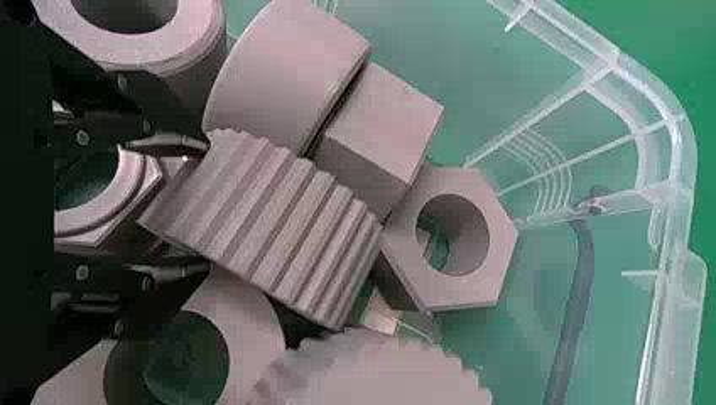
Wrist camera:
Q1. I need the actual distance from the spot at 554,24 to the hex nut @ 461,292, not the on-screen one. (Unit: millimeters) Digits only.
A1. 142

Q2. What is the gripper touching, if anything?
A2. A gray ridged gear

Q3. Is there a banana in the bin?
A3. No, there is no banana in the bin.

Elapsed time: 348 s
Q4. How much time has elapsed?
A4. 348 s

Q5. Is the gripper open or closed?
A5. Open

